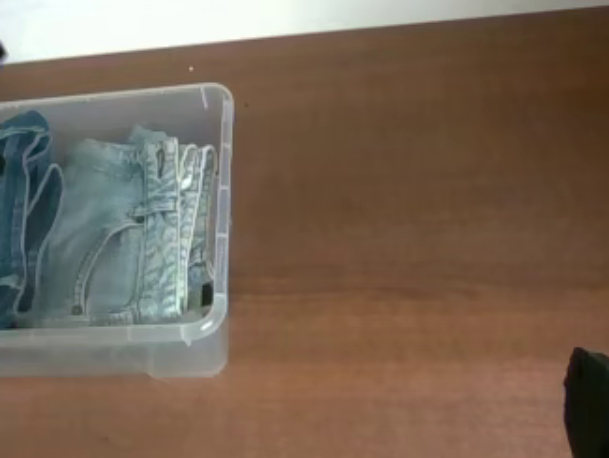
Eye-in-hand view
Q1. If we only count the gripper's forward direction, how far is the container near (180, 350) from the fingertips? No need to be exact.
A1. Approx. 13 inches

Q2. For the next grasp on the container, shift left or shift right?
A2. Left

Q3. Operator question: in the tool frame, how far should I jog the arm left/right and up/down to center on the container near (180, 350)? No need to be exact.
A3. Left by 1 inch, then down by 11 inches

